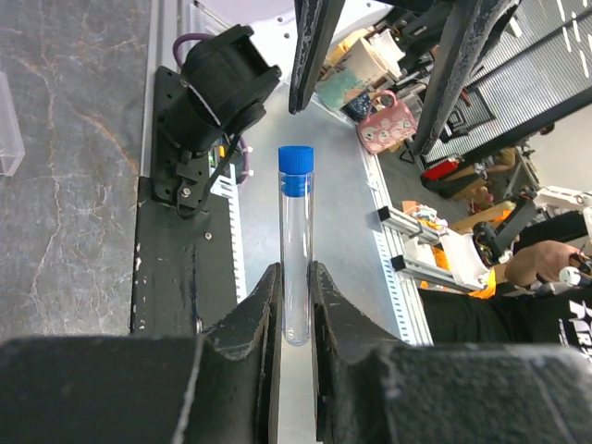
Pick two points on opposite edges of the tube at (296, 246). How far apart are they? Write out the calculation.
Real size: about 1.2 cm
Opposite edges: (280, 246), (312, 246)
Size in pixels = 312 - 280 = 32 px
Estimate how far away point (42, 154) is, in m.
0.314
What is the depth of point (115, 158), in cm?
36.7
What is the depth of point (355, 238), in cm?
66.1
